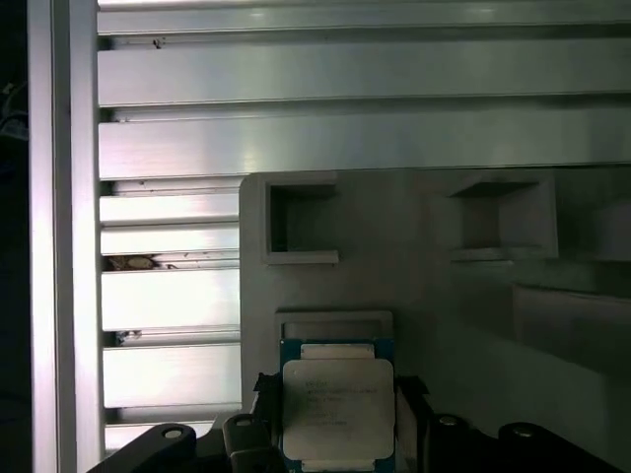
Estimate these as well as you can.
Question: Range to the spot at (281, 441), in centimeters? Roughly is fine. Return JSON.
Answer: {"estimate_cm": 14}

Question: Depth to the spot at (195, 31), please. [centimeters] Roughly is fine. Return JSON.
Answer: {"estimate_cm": 21}

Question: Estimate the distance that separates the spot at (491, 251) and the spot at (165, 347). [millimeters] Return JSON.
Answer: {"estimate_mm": 166}

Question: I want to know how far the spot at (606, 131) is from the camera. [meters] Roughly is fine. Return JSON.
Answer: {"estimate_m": 0.21}

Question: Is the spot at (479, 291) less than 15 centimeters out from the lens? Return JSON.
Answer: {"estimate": false}

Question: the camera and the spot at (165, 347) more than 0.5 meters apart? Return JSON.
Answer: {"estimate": false}

